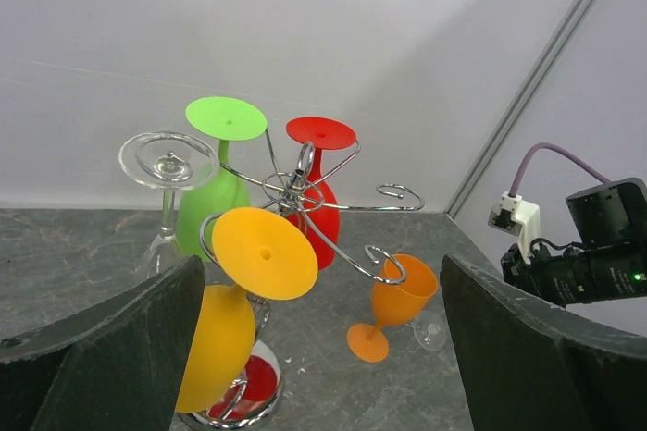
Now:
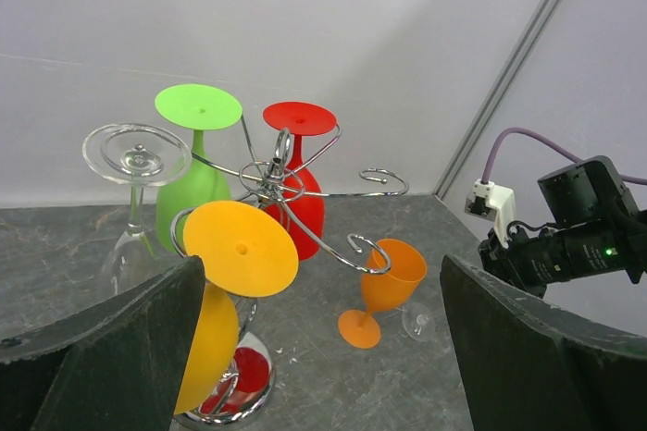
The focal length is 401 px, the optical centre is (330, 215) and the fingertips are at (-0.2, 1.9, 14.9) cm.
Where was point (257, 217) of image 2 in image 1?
[281, 224]
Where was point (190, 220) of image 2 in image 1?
[218, 224]
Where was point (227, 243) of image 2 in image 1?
[252, 247]
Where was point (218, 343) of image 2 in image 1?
[234, 345]
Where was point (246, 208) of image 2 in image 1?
[270, 215]
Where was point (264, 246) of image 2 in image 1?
[286, 252]
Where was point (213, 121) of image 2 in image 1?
[239, 132]
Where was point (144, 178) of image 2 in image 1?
[175, 183]
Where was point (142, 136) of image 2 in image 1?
[173, 144]
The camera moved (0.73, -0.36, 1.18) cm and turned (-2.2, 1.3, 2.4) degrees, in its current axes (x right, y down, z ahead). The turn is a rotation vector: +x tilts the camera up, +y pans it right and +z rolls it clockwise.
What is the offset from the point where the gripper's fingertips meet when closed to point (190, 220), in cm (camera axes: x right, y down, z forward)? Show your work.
Same point in image 1: (218, 224)
Lens distortion: small
Without the rotation = (218, 224) rotated by (2.2, -1.3, -2.4) degrees = (208, 214)
Disparity in x = 208 − 190 = 18 px
Pixels from centre = 208 − 330 = -122 px
Depth = (focal length × move right − pixels from centre × move ahead) / disparity = (401 × 0.73 − (-122) × 1.18) / 18 = (292.73 − (-143.96)) / 18 = 436.69 / 18 = 24.3 cm
Right of the camera = (x − centre x) × depth / focal length = (190 − 330) × 24.3 / 401 = -8.5 cm
Down from the camera = (y − centre y) × depth / focal length = (220 − 215) × 24.3 / 401 = 0.3 cm
Offset = (right, down, depth) − fingertips = (-8.5, 0.3, 24.3) − (-0.2, 1.9, 14.9) = (-8.3, -1.6, 9.4) cm
If I closed now, would that point be between the fingertips? no
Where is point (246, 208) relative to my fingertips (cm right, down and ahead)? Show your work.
Same point in image 1: (270, 215)
Lens distortion: small
Without the rotation = (270, 215) rotated by (2.2, -1.3, -2.4) degrees = (260, 202)
Disparity in x = 260 − 246 = 14 px
Pixels from centre = 260 − 330 = -70 px
Depth = (focal length × move right − pixels from centre × move ahead) / disparity = (401 × 0.73 − (-70) × 1.18) / 14 = (292.73 − (-82.6)) / 14 = 375.33 / 14 = 26.8 cm
Right of the camera = (x − centre x) × depth / focal length = (246 − 330) × 26.8 / 401 = -5.6 cm
Down from the camera = (y − centre y) × depth / focal length = (208 − 215) × 26.8 / 401 = -0.5 cm
Offset = (right, down, depth) − fingertips = (-5.6, -0.5, 26.8) − (-0.2, 1.9, 14.9) = (-5.4, -2.4, 11.9) cm
If I closed now, would that point be between the fingertips? no
